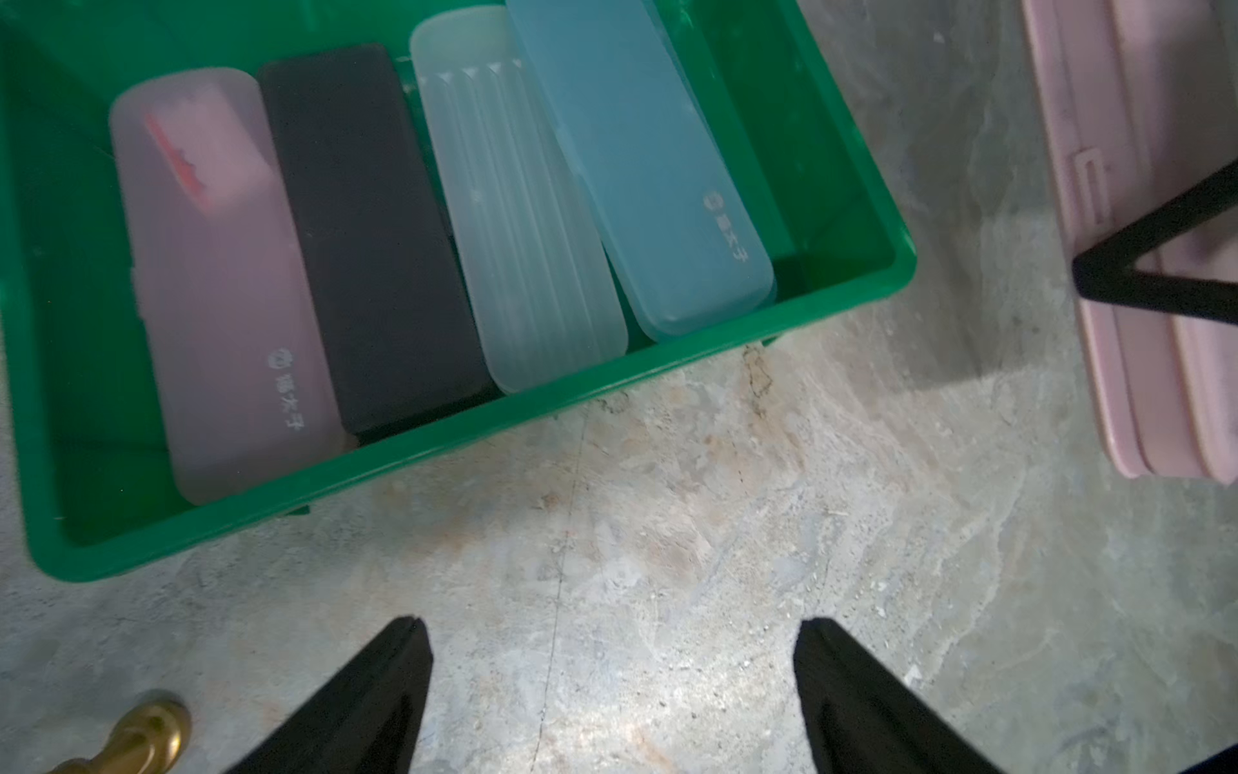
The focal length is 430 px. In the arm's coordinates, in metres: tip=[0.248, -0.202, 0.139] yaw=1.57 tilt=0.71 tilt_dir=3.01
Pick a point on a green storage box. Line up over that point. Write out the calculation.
Green storage box: at (468, 435)
Spot straight below the gripper: (586, 556)
Gap right in the picture ≈ -0.049 m
Gap up in the picture ≈ 0.050 m
Picture right, in the arm's axes = (cos(yaw), sin(yaw)) = (cos(1.57), sin(1.57)) = (0.001, 1.000)
Picture up, in the arm's axes = (-sin(yaw), cos(yaw)) = (-1.000, 0.001)
Move = gap right × picture right + gap up × picture up = -0.049 × (0.001, 1.000) + 0.050 × (-1.000, 0.001) = (-0.050, -0.049) m
Target = tip + move = (0.248, -0.202) + (-0.050, -0.049) = (0.198, -0.251) m
Length of the move = √((-0.050)² + (-0.049)²) = 0.070 m
Lined up before the move (within 0.02 m)? 0.070 ≥ 0.02, so no
